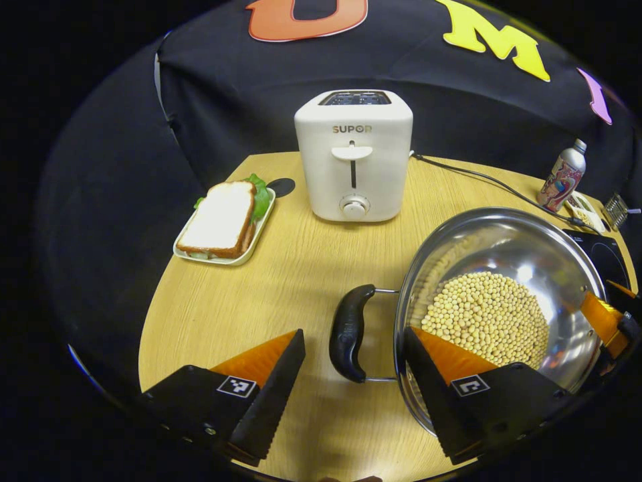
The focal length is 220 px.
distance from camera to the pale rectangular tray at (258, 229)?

26.9 centimetres

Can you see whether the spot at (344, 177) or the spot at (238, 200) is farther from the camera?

The spot at (238, 200)

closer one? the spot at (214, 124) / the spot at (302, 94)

The spot at (302, 94)

